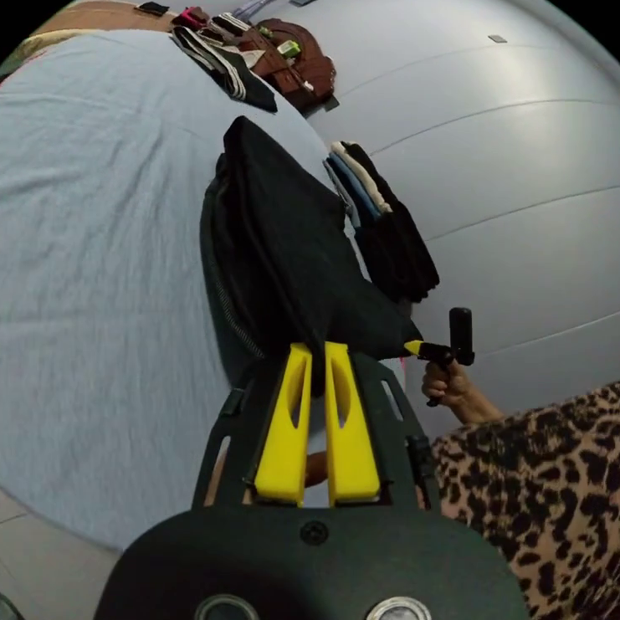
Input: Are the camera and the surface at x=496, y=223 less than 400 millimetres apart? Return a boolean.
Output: False
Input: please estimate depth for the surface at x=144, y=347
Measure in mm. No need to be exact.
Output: 152 millimetres.
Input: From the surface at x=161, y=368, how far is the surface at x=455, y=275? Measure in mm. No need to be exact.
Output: 1069 millimetres.
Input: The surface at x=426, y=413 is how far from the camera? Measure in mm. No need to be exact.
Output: 962 millimetres.
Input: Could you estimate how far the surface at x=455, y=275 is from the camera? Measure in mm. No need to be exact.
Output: 904 millimetres.
